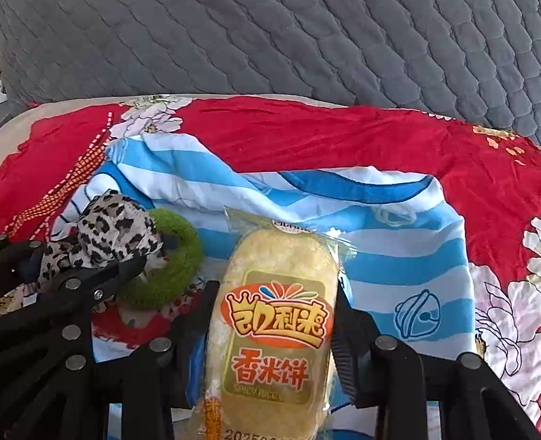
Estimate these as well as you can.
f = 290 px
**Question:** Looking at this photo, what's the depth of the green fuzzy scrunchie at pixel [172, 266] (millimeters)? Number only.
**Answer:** 170

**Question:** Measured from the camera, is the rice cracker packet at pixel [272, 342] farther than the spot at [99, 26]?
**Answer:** no

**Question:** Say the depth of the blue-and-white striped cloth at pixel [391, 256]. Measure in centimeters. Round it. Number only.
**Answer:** 20

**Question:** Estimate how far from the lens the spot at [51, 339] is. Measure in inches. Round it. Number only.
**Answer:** 3

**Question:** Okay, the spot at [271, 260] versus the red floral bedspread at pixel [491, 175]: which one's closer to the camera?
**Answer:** spot at [271, 260]

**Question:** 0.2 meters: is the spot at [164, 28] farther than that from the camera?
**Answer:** yes

